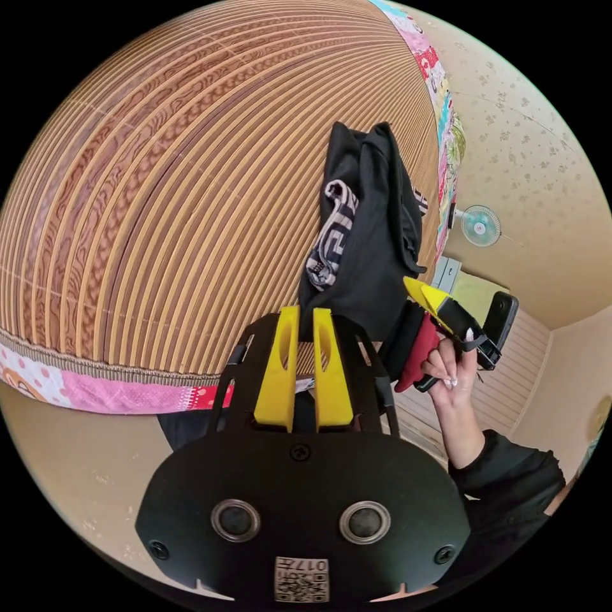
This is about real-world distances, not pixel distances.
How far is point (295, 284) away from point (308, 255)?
0.029 m

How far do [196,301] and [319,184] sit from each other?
0.140 metres

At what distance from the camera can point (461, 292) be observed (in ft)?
6.248

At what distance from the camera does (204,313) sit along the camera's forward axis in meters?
0.113

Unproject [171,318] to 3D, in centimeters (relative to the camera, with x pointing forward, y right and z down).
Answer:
(9.7, -8.9, 0.4)

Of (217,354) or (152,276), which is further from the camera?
(217,354)

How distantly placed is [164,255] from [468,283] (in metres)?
2.920

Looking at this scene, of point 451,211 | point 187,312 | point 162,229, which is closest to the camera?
point 162,229

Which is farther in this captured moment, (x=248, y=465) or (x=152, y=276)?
(x=152, y=276)

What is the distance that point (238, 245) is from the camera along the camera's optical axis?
11.3 cm

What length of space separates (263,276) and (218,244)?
4.6 centimetres

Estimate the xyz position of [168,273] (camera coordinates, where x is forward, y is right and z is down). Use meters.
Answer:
(0.086, -0.083, -0.023)

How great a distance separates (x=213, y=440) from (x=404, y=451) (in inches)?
2.49

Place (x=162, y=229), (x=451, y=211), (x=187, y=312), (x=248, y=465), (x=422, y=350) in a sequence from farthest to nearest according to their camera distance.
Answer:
(x=451, y=211) → (x=422, y=350) → (x=187, y=312) → (x=162, y=229) → (x=248, y=465)

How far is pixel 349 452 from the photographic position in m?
0.045

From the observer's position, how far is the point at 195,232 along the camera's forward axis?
0.291ft

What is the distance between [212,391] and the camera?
14.4 cm

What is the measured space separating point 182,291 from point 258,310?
64mm

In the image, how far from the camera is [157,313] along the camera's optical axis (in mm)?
88

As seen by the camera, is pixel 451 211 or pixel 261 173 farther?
pixel 451 211

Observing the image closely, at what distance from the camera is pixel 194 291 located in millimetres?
102

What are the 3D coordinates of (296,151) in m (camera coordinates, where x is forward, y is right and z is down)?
(0.107, -0.009, -0.127)

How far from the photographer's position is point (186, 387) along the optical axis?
121mm
